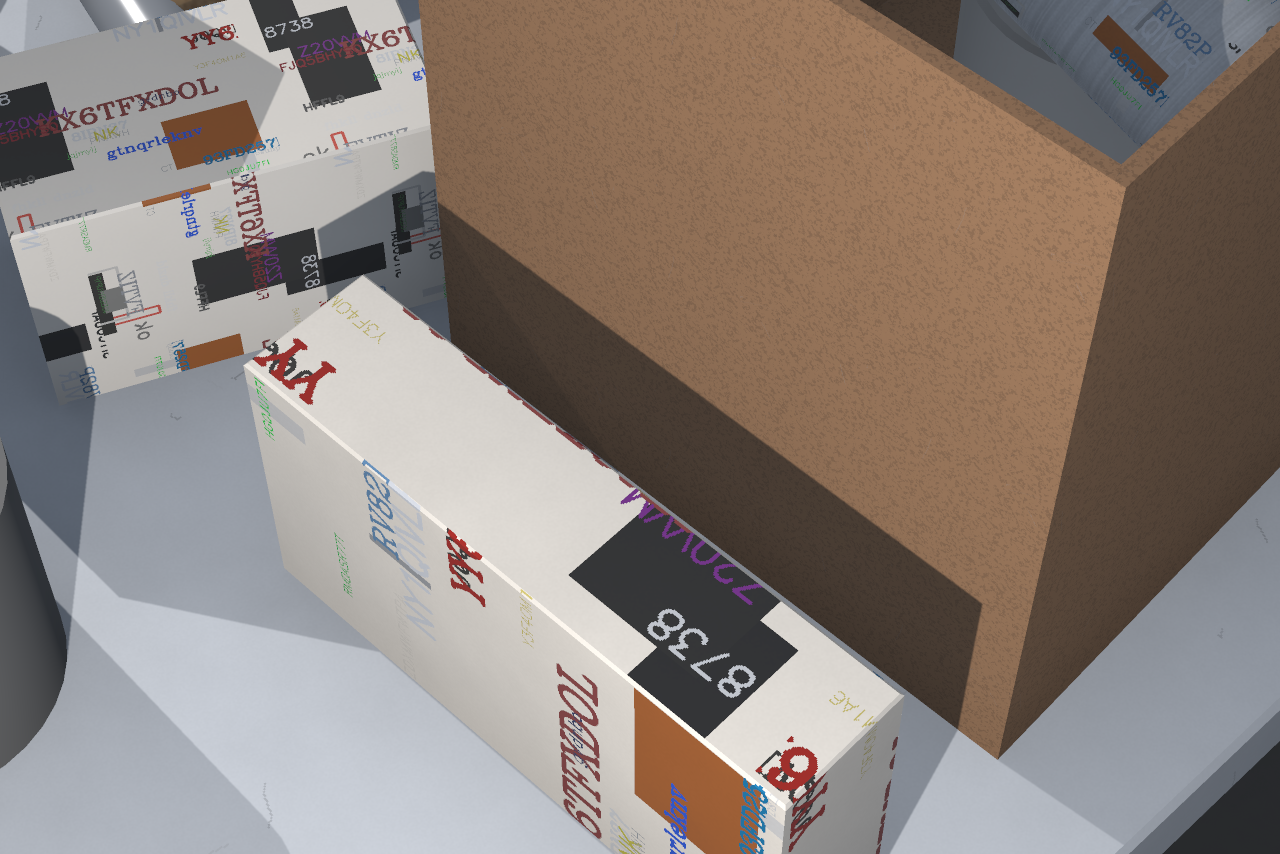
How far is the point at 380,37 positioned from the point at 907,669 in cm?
22.6

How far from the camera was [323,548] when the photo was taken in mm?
669

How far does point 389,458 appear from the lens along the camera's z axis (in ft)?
2.01

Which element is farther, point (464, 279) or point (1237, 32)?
point (464, 279)

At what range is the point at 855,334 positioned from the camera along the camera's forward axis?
590mm

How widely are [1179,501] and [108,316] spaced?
29.2 centimetres

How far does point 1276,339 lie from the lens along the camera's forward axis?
640 mm

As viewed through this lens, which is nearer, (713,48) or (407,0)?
(713,48)

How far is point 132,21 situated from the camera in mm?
791

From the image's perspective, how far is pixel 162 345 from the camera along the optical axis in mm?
730

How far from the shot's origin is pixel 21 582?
2.091 ft

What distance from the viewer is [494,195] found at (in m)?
0.67

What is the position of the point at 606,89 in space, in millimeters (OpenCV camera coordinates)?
(-8, -78, 602)

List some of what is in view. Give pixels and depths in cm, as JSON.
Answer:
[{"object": "box", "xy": [560, 600], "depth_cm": 58.9}]

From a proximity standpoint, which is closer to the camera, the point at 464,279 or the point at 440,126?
the point at 440,126

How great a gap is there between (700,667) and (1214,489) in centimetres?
17.4

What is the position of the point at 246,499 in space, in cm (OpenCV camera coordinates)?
(-10.9, 2.0, 71.6)

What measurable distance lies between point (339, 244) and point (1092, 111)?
0.21 metres
